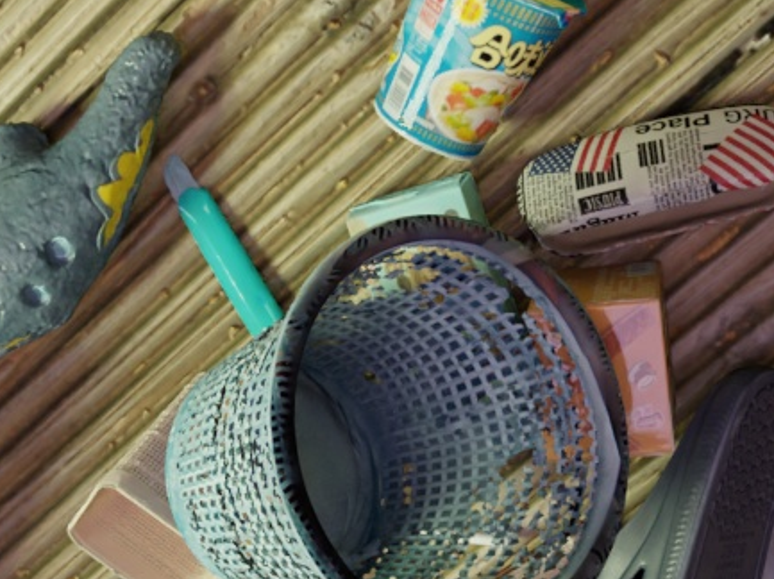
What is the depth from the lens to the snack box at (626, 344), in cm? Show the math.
Edge pixels: (598, 267), (671, 454)
Physical span across the view ≈ 11.9 cm
Span in the image = √((671 − 598)² + (454 − 267)²) = 201 px
Focal length ≈ 1640 px
Depth = focal length × physical span ÷ span in the image = 1640 × 11.9 ÷ 201 = 97.1 cm
